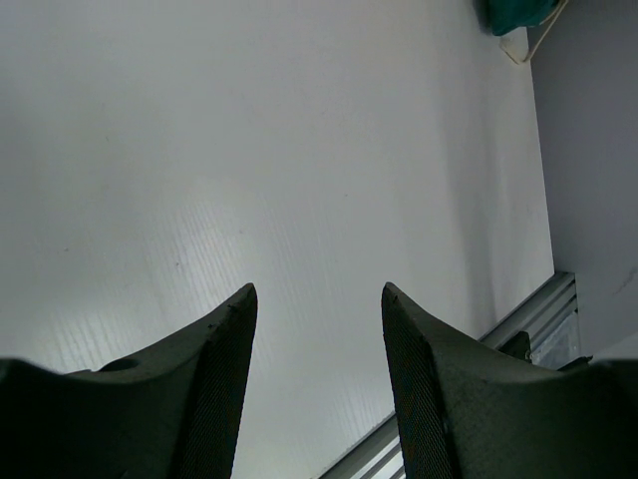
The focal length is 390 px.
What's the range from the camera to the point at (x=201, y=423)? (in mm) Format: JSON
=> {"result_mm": 81}
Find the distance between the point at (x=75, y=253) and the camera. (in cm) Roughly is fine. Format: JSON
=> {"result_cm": 24}
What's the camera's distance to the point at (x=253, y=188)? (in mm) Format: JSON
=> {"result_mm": 310}
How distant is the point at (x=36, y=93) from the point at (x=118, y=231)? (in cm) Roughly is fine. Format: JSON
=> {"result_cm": 9}
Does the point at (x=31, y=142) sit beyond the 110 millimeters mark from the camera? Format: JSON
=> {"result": true}
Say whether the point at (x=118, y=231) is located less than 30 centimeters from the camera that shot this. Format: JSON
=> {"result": true}
